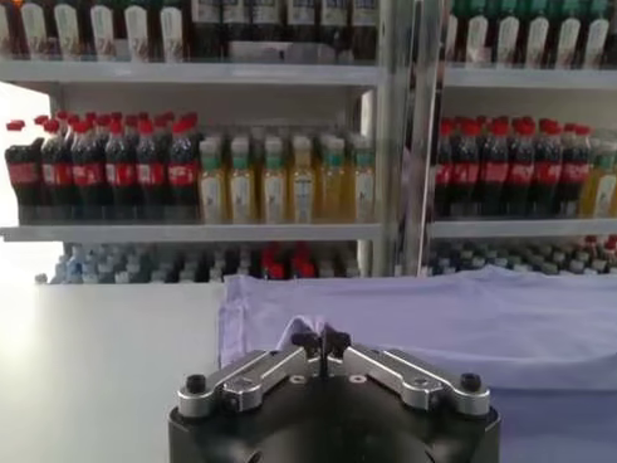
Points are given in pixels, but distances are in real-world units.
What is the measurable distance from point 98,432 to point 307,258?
2.920 ft

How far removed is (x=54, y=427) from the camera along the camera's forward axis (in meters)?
0.244

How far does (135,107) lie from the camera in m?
1.224

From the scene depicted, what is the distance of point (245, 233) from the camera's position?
38.11 inches

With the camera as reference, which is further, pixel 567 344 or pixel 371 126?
pixel 371 126

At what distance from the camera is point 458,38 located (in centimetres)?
99.1

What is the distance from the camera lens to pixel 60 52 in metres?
0.902

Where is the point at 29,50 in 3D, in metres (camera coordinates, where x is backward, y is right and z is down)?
(-0.887, -0.613, -0.395)

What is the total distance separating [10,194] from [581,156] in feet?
4.807

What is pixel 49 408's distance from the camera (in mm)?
259

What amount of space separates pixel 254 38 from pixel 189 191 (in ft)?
1.243

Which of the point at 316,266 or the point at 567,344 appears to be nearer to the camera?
the point at 567,344

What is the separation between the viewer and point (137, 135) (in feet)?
3.098

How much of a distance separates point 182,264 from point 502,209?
859 millimetres

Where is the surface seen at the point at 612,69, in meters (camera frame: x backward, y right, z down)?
(-1.038, 0.742, -0.394)

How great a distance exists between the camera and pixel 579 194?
107.4cm

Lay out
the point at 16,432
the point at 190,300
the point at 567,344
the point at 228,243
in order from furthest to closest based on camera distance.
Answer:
the point at 228,243, the point at 190,300, the point at 567,344, the point at 16,432

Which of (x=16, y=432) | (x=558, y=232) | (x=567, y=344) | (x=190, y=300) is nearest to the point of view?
(x=16, y=432)

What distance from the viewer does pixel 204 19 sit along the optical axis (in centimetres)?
90.6

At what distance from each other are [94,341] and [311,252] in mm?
887

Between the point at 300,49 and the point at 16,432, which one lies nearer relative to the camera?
the point at 16,432

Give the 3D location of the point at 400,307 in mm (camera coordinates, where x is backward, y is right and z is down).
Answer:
(-410, 90, 75)

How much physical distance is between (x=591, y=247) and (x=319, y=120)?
2.978ft
